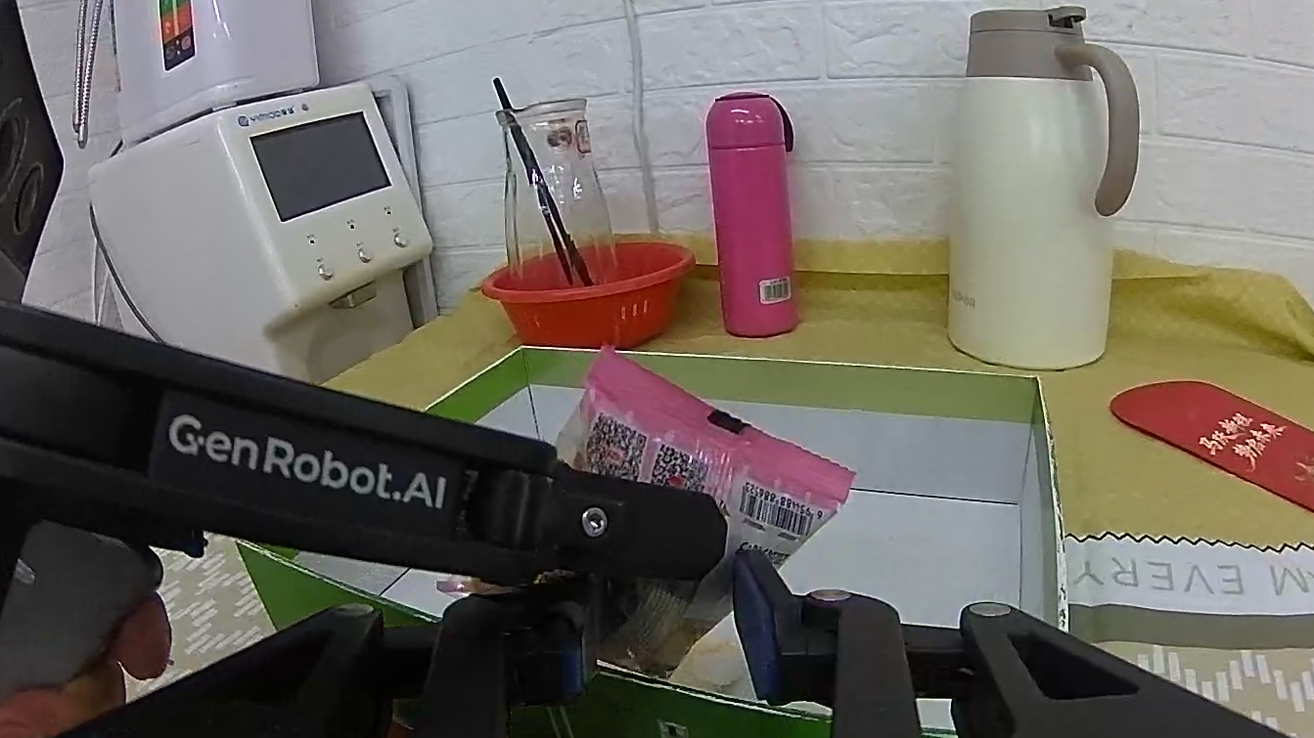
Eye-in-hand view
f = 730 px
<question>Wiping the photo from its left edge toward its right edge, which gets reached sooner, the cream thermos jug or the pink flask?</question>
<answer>the pink flask</answer>
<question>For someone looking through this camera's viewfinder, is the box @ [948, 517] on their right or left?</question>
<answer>right</answer>
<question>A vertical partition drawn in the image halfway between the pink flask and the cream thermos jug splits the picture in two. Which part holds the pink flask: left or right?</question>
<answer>left</answer>
